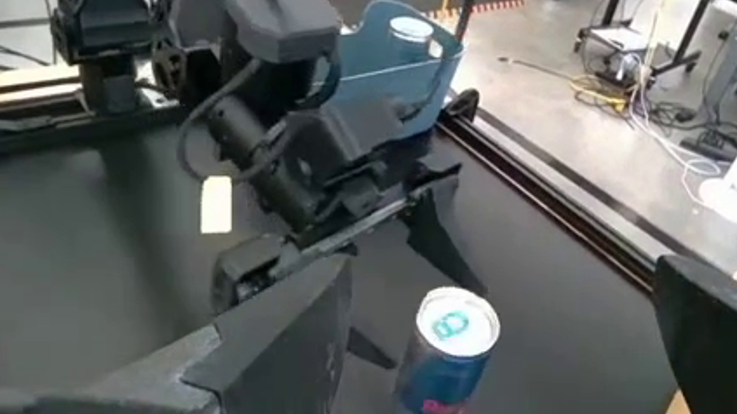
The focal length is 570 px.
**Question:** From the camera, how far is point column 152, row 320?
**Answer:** 19.4 in

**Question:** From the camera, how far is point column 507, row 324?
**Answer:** 20.5 in

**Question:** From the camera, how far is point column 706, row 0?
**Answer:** 116.1 in

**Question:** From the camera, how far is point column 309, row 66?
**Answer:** 13.5 in

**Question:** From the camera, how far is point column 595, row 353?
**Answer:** 19.7 in

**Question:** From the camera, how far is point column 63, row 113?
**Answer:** 27.3 in

